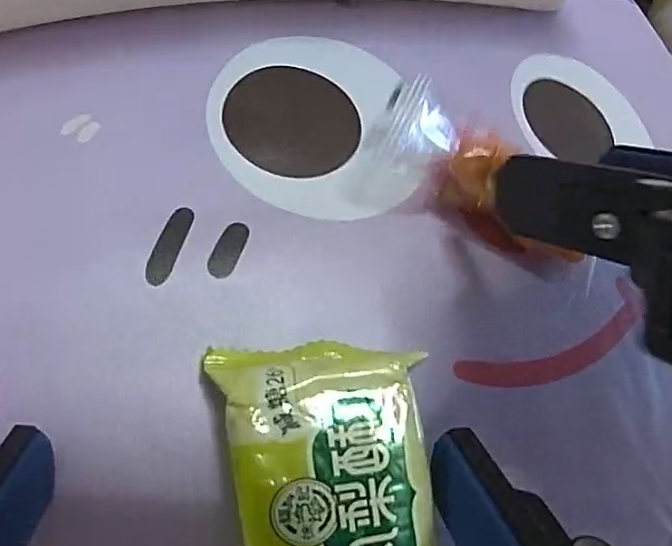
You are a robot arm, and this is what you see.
What is the distance between the point at (x=456, y=295) and the green packet at (x=331, y=504), measured point to point, in meters? Answer: 0.068 m or so.
